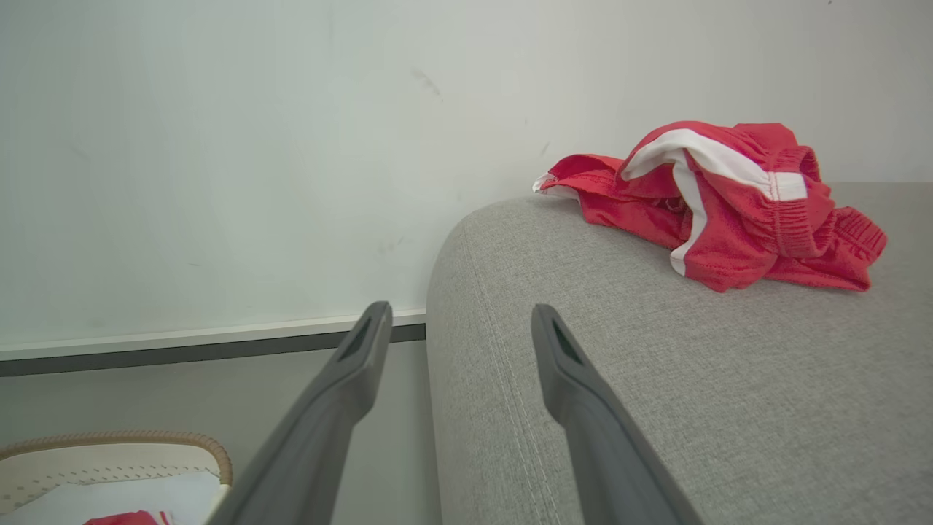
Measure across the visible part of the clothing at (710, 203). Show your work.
Physical span ≈ 10.2 cm
Opposite edges: (710, 125), (710, 287)
Span in the image = 287 − 125 = 162 px
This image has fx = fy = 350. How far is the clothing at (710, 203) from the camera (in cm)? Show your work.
Distance = focal length × physical span ÷ span in the image = 350 × 10.2 ÷ 162 = 22.0 cm
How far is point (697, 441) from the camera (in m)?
0.155
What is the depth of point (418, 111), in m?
0.445
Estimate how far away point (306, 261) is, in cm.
54.8
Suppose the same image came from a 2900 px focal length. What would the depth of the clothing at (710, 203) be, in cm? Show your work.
Distance = focal length × physical span ÷ span in the image = 2900 × 10.2 ÷ 162 = 182.6 cm
